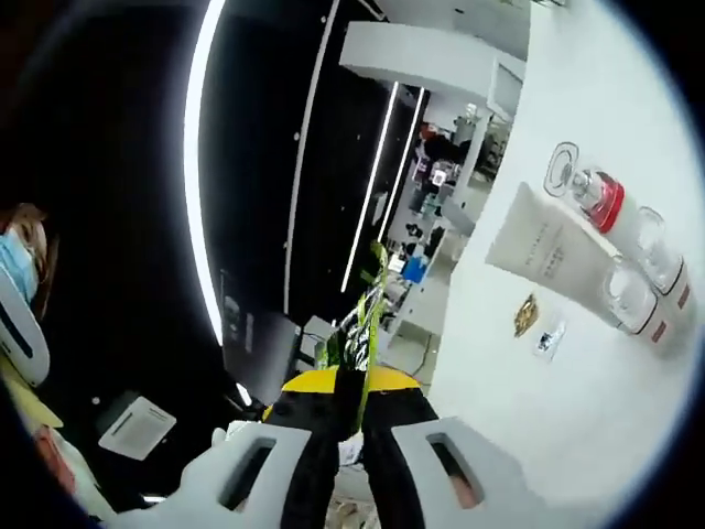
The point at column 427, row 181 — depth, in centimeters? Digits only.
478
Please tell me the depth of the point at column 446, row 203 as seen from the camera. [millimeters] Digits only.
2022
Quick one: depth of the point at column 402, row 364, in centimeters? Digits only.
345
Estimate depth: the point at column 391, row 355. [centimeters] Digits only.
353
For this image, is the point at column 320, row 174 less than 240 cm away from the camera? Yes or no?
no
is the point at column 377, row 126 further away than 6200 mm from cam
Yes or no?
no
